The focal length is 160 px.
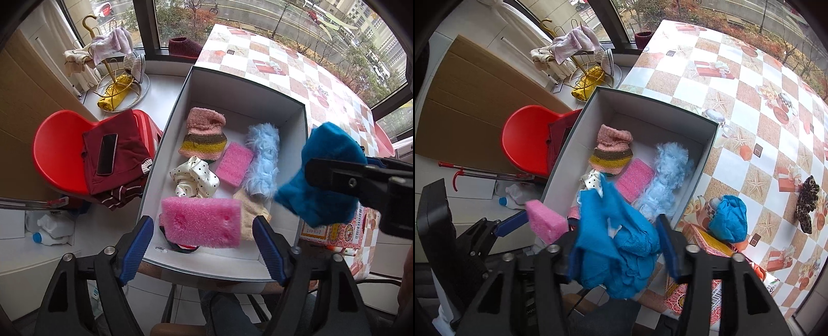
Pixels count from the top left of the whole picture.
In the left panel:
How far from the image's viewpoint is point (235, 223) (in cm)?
9.9

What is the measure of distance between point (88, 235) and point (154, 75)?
1.172 metres

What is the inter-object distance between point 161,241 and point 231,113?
0.276 metres

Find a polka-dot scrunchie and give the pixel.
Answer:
[194,179]

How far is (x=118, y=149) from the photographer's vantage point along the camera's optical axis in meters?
0.519

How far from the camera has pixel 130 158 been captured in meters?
0.510

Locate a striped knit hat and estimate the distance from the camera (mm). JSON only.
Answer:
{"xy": [204, 137], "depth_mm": 246}

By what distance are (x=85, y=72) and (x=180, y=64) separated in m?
0.708

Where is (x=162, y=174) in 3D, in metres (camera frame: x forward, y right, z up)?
(0.235, -0.067, -0.010)

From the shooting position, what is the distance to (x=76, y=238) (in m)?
0.680

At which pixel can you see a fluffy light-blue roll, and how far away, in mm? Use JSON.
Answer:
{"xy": [262, 161], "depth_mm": 249}

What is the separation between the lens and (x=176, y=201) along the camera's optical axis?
9.9 centimetres

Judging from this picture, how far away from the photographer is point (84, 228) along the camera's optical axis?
2.314 ft

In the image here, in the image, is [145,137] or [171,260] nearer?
[171,260]

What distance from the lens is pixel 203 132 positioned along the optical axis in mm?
250

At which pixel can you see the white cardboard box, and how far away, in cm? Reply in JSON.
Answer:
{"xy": [242, 98], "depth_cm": 26.7}

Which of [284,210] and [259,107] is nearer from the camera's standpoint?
[284,210]

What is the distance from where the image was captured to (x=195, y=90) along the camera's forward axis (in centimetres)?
27.5

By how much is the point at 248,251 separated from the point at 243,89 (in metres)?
0.283

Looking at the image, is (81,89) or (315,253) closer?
(315,253)

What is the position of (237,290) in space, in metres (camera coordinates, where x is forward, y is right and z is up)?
(0.229, 0.060, -0.228)

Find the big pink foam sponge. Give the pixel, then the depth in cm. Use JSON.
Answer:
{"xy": [203, 224], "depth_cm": 9.9}
